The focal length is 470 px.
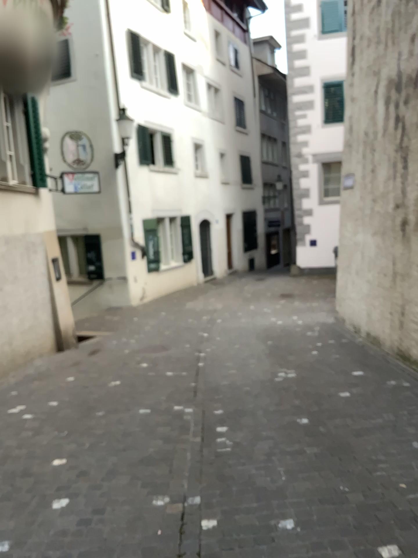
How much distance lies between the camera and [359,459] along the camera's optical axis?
10.3 feet

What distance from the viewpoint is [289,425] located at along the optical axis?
3.89m

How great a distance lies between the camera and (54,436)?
3.95m

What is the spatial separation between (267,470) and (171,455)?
2.50 feet

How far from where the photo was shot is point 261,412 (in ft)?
14.0

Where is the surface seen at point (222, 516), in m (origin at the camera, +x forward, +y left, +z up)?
(2.58, -0.08, -1.34)

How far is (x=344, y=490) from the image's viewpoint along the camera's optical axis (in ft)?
8.98

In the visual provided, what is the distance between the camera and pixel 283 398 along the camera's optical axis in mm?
4586

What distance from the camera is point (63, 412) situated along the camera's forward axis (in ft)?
15.1

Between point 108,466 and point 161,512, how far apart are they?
0.77m

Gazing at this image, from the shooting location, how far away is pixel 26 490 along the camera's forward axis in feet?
9.82

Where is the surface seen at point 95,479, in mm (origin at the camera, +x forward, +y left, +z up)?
(3111, 745, -1369)

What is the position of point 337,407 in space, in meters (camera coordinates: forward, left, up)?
(4.21, -1.16, -1.21)

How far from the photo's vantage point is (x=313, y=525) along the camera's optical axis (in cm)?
241
